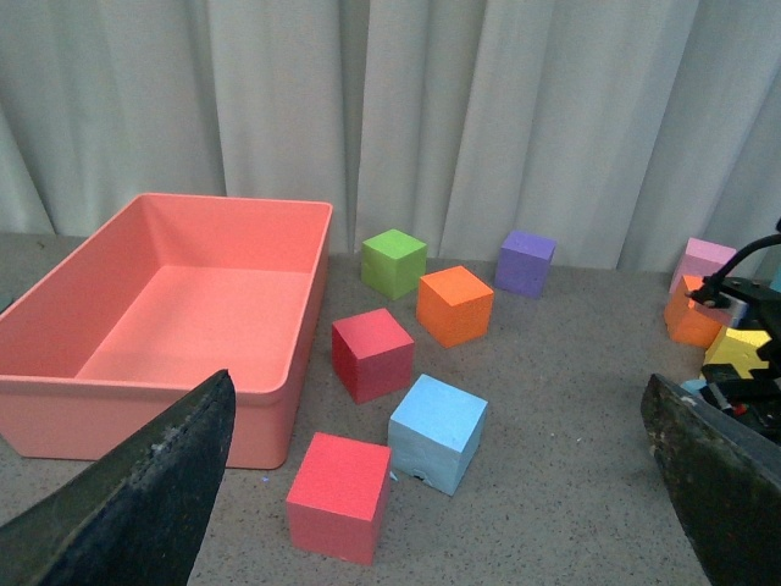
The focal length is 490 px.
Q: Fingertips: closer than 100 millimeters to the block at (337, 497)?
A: nope
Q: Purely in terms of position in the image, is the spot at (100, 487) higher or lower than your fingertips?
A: lower
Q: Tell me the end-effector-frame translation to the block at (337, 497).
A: 44 millimeters left, 206 millimeters down, 134 millimeters forward
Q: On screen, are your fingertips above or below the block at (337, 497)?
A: above
